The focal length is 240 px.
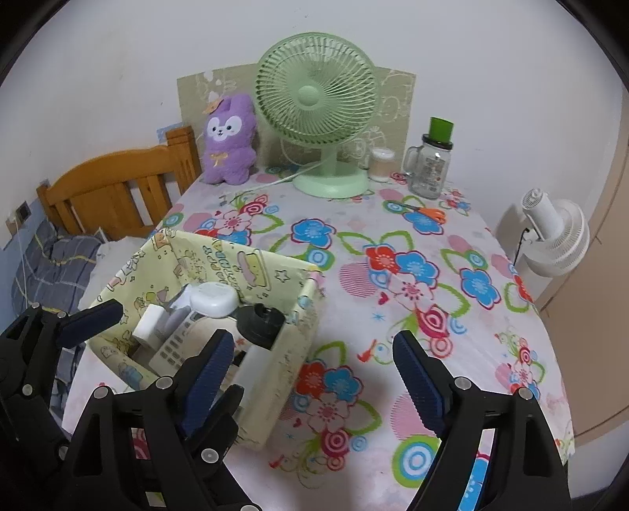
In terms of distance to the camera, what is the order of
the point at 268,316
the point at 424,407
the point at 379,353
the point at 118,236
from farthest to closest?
the point at 118,236
the point at 379,353
the point at 268,316
the point at 424,407

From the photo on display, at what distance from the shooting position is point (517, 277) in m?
0.326

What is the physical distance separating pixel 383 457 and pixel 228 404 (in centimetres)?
17.0

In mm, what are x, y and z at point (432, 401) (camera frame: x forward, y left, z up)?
(67, -42, -46)

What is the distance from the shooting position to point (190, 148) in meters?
0.522

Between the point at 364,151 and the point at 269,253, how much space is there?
0.486 metres

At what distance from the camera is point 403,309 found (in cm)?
28.6

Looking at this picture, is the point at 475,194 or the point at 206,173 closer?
the point at 206,173

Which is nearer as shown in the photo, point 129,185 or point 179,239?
point 179,239

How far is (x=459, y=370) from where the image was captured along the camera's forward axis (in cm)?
22.4

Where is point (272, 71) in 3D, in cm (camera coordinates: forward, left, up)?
(29.2, 6.5, 32.0)

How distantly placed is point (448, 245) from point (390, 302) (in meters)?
0.186

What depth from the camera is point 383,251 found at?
36.5 cm

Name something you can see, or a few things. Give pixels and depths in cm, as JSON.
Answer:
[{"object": "green cap", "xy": [442, 130], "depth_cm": 38.6}, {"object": "green desk fan", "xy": [318, 106], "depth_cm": 31.3}, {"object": "purple plush rabbit", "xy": [229, 139], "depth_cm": 45.8}, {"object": "yellow cartoon-print fabric box", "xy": [287, 353], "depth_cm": 15.5}, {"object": "small cotton swab jar", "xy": [381, 163], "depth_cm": 51.3}, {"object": "white oval case", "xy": [214, 300], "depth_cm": 22.7}]

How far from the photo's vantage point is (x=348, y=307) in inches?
11.46

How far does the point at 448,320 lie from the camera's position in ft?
0.894

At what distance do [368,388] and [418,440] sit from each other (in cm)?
7.9

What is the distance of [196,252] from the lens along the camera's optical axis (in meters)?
0.241
